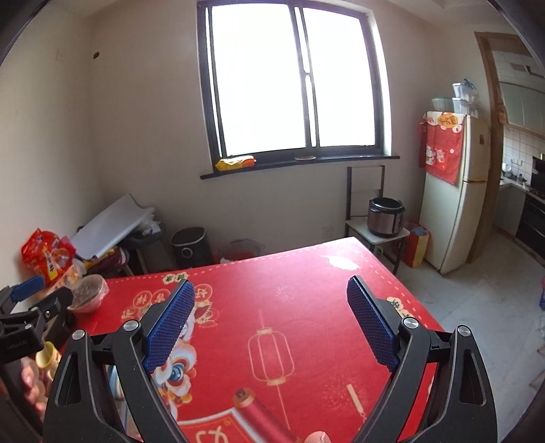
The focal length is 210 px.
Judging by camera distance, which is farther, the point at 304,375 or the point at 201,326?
the point at 201,326

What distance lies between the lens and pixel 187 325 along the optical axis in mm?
493

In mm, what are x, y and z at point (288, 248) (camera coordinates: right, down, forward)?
(153, 171, 1617)

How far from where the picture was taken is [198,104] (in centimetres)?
110.1

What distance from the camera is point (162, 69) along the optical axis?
3.089 feet

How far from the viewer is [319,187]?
145.9 centimetres

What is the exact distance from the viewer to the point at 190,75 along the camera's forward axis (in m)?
1.008

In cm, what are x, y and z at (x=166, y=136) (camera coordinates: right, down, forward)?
(-65.0, -56.8, 113.7)

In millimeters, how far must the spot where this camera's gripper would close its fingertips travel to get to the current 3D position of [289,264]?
584

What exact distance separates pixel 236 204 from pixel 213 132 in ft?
1.699

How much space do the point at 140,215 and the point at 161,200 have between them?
0.649 feet

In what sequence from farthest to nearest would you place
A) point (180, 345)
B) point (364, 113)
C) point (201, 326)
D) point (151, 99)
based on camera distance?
point (364, 113) > point (151, 99) > point (201, 326) > point (180, 345)

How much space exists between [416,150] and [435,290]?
121.1 cm

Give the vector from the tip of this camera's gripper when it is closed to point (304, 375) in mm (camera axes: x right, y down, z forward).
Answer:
(72, 267, 217)

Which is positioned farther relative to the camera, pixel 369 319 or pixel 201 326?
pixel 201 326

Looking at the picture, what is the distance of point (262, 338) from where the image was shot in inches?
17.65

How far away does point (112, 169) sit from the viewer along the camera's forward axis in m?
1.124

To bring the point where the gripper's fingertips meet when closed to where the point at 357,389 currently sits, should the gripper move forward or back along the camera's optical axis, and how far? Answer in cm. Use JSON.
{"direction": "forward", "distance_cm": 16.3}

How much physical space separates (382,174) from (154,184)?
171.3cm

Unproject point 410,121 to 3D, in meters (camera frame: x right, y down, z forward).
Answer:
(1.228, -0.903, 1.345)

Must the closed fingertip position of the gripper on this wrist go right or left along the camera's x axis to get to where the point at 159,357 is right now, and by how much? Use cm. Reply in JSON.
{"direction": "left", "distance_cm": 4.7}

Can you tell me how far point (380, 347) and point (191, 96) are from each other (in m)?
1.424

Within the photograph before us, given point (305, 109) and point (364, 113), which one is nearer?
point (305, 109)

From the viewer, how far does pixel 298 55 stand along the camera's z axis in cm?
113.7

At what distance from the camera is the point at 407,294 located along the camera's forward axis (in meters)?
0.487

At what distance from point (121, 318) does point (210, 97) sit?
1.304m

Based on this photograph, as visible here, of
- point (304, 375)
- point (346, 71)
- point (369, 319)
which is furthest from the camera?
point (346, 71)
